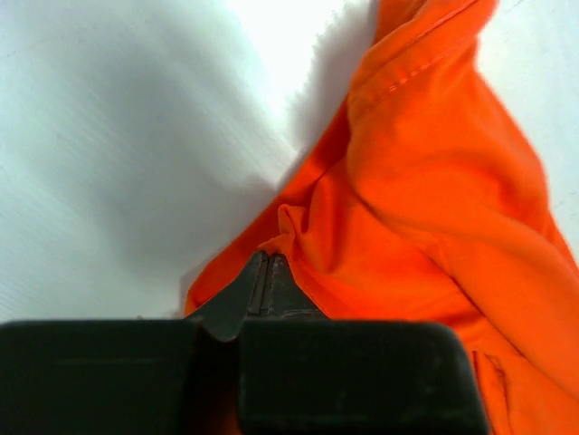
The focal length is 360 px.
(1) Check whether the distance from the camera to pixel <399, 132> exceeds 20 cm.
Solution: no
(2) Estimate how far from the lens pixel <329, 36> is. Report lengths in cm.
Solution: 14.9 cm
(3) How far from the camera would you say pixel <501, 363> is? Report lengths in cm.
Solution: 24.8 cm
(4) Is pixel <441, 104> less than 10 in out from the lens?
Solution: yes
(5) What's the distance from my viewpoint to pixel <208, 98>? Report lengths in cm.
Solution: 15.4 cm
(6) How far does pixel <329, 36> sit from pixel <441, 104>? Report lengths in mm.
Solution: 54 mm
